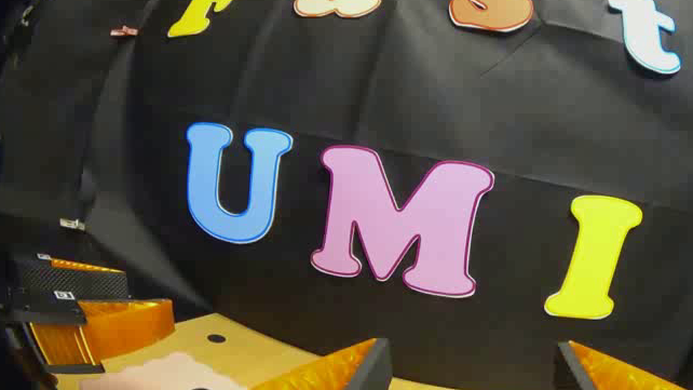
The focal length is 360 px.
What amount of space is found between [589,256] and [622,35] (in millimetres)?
599

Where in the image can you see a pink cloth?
(143, 389)

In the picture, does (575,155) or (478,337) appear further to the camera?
(478,337)

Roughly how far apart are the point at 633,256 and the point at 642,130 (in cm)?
31.5

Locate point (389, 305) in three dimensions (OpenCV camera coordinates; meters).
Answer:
(0.081, 0.274, 0.730)

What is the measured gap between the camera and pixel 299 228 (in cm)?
80.3

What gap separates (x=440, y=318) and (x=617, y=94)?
2.229 feet

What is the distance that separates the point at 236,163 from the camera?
85.6 centimetres

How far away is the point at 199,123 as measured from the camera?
0.908 meters

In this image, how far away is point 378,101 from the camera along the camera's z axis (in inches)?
28.90

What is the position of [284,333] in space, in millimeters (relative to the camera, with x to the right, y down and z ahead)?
(-200, 418, 887)

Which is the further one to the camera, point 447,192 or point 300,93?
point 300,93

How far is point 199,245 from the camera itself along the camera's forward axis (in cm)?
94.9

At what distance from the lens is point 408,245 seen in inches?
27.51

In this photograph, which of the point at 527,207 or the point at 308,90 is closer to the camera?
the point at 527,207

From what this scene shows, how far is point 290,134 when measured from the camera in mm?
808

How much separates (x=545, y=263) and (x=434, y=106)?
17.06 inches

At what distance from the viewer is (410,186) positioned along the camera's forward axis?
696 mm
